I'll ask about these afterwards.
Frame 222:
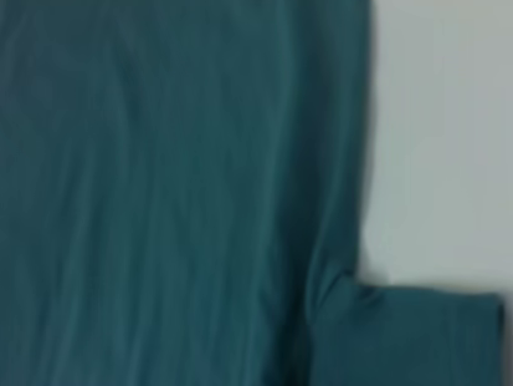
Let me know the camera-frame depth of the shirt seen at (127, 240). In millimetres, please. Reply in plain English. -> From the viewpoint of this photo, the shirt seen at (127, 240) is 460 millimetres away.
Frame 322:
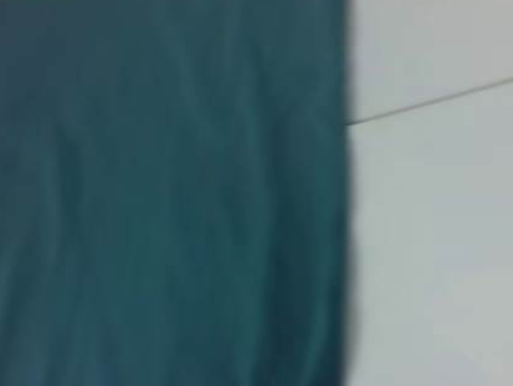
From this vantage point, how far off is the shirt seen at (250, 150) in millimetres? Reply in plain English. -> The range from the camera to the shirt seen at (250, 150) is 419 millimetres.
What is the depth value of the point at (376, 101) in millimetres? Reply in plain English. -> The range from the camera to the point at (376, 101) is 395 millimetres.
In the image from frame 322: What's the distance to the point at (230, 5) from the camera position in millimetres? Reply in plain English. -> From the lens, the point at (230, 5) is about 504 millimetres away.
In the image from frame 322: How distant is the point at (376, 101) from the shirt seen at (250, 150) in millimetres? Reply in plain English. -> The shirt seen at (250, 150) and the point at (376, 101) are 75 millimetres apart.
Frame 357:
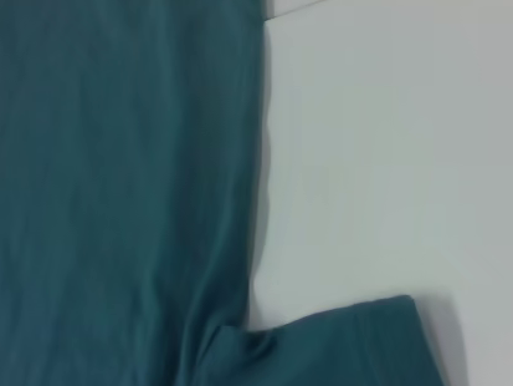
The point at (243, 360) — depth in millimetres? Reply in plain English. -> Relative to the camera, the point at (243, 360) sits at a depth of 282 millimetres.
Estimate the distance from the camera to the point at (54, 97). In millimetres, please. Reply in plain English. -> Measured from the camera, the point at (54, 97) is 425 millimetres away.
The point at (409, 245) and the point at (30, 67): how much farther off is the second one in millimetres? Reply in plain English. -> From the viewpoint, the point at (30, 67) is farther than the point at (409, 245) by approximately 177 millimetres.
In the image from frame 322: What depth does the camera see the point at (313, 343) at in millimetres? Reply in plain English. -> The camera is separated from the point at (313, 343) by 332 millimetres.
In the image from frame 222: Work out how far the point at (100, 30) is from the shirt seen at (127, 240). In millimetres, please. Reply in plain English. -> The segment joining the point at (100, 30) and the shirt seen at (127, 240) has a length of 206 millimetres.
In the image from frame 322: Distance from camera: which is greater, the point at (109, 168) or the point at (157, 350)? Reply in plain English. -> Comparing the point at (157, 350) and the point at (109, 168), the more distant object is the point at (109, 168).
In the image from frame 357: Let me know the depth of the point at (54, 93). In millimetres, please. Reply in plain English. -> Along the camera's viewing axis, the point at (54, 93) is 426 millimetres out.
